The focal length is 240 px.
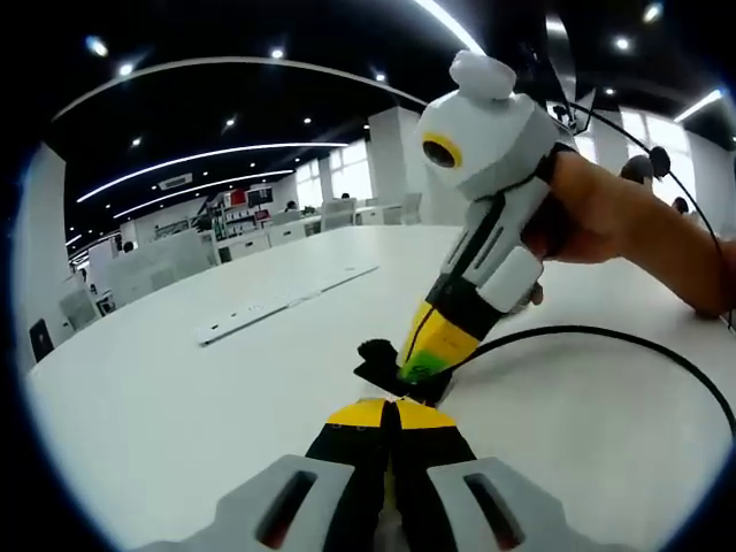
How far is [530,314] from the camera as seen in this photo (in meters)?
0.20

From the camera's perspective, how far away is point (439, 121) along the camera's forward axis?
4.20 inches

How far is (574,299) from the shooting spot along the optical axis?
0.683ft

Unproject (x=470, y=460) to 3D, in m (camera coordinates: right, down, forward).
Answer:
(0.027, 0.054, 0.056)

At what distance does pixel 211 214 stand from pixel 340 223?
185.78 inches

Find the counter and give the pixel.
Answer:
(184,426)

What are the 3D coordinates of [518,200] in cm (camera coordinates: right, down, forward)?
(6.9, -4.2, 10.5)

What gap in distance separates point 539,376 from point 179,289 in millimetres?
770

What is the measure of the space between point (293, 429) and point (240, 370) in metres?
0.09

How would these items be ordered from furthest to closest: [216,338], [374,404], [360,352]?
[216,338] > [360,352] > [374,404]

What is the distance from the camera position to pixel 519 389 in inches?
4.89

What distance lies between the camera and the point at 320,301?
0.999ft

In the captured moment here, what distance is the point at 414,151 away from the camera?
4.03 m

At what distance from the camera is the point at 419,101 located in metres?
3.41

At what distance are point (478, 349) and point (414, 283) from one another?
162mm

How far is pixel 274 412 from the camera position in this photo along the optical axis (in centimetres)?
13.2

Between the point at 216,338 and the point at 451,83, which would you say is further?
the point at 451,83
